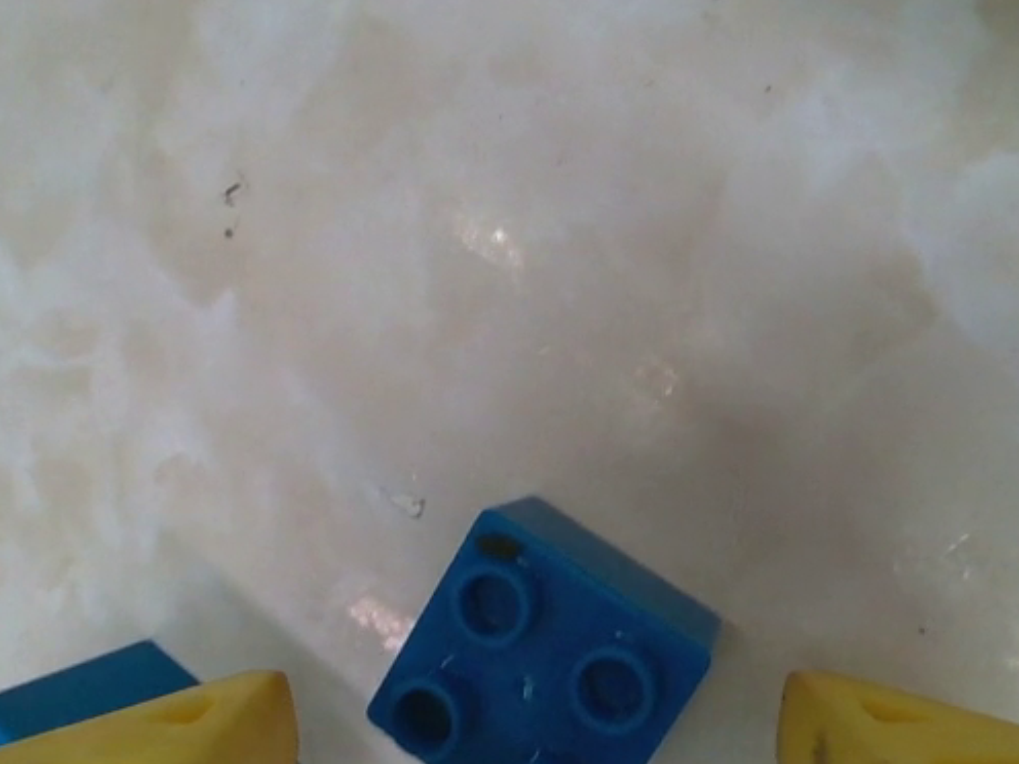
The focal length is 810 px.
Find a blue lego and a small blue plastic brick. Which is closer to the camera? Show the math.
Blue lego: at (136, 674), depth ≈ 12.4 cm
Small blue plastic brick: at (553, 660), depth ≈ 9.3 cm
Compare the depths: 9.3 < 12.4
Answer: small blue plastic brick
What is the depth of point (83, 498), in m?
0.137
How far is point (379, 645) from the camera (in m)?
0.121
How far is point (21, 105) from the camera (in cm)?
14.2
